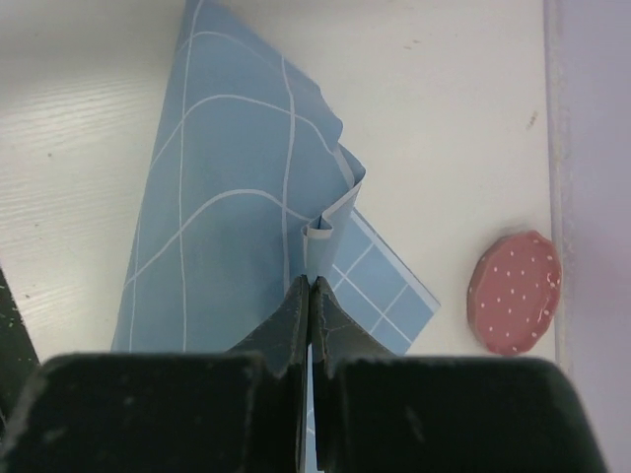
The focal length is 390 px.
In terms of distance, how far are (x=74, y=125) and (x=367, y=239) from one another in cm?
31.4

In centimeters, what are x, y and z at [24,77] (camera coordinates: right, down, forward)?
(-22.6, -12.5, 29.6)

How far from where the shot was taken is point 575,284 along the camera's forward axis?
2.033 ft

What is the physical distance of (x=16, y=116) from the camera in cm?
29.7

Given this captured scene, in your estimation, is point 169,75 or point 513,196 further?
point 513,196

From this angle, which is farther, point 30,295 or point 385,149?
point 385,149

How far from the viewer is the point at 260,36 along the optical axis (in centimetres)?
37.3

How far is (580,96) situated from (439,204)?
26.1 cm

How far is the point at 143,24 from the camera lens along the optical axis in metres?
0.33

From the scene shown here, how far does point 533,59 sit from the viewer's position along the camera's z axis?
0.55 metres

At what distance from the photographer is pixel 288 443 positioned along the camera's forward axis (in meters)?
0.06

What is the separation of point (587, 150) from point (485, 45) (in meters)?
0.21

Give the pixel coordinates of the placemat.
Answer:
[228,227]

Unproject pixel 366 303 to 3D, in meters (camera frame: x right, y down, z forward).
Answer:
(0.063, 0.080, 0.475)

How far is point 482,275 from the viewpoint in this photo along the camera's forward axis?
1.813 ft

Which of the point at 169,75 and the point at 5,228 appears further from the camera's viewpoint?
the point at 169,75

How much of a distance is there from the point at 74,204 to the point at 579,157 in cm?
64.2

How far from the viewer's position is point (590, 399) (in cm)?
65.3
